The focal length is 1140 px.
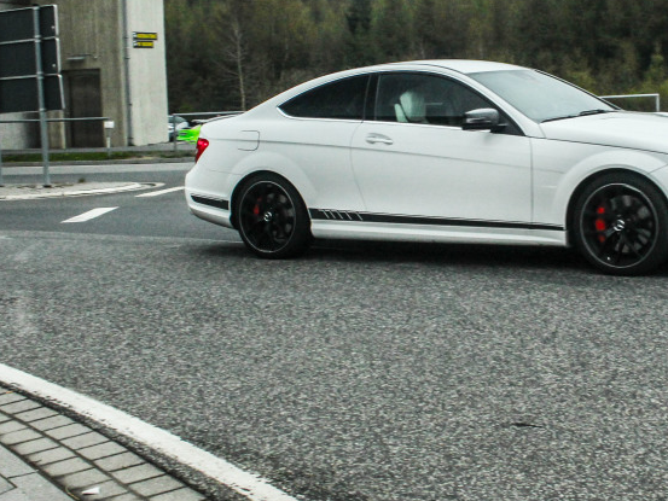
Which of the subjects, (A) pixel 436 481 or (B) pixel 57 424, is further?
(B) pixel 57 424

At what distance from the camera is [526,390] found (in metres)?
4.98

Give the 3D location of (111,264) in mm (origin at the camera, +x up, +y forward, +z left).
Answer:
(-104, 9569, 1766)

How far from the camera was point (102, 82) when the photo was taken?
3710 cm

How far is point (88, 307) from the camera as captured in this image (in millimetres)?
7828

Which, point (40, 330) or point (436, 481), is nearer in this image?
point (436, 481)

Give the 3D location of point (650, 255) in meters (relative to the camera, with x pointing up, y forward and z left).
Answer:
(-0.04, 7.37, -2.08)

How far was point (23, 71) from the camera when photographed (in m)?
18.8

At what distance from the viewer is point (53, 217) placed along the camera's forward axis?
1428 cm

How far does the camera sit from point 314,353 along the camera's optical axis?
5983 millimetres

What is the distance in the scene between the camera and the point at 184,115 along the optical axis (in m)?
42.9

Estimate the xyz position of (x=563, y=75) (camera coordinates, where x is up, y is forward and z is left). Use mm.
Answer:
(8155, 52153, -10661)

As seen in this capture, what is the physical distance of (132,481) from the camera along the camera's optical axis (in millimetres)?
4225

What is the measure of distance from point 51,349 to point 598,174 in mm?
3602

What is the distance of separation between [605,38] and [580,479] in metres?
73.8

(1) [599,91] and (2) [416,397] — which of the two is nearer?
(2) [416,397]

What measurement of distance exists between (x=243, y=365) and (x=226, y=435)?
44.5 inches

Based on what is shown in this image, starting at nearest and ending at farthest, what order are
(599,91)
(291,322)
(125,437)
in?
(125,437), (291,322), (599,91)

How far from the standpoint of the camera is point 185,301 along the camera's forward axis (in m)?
7.72

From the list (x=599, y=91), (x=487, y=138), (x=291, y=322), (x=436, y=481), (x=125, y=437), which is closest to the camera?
(x=436, y=481)

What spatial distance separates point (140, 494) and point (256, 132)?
554cm

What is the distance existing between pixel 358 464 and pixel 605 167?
12.9 ft

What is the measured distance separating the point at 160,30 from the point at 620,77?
834 inches
